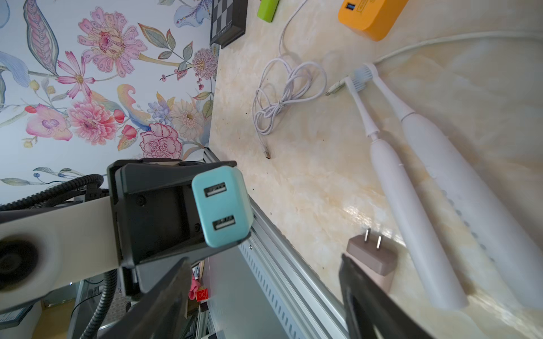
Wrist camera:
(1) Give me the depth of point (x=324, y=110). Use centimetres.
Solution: 26.6 centimetres
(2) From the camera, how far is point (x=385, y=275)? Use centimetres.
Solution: 18.5 centimetres
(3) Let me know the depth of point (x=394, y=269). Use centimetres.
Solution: 19.2 centimetres
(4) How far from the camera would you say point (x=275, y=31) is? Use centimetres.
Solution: 36.1 centimetres
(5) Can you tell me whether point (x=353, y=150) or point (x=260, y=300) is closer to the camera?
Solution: point (x=353, y=150)
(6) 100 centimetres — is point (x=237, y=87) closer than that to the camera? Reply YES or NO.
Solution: YES
